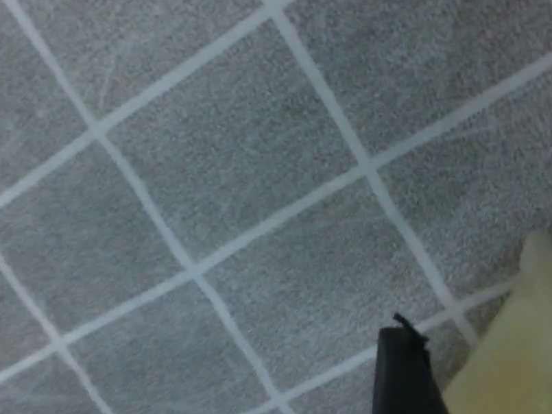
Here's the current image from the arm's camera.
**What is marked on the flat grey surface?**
A grid of pale lines

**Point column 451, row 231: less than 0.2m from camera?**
Yep.

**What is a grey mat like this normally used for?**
It is normally used to protect a work surface, often while cutting.

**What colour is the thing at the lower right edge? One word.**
Yellow

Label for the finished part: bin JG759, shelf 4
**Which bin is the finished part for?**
Bin JG759

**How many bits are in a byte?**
Eight bits

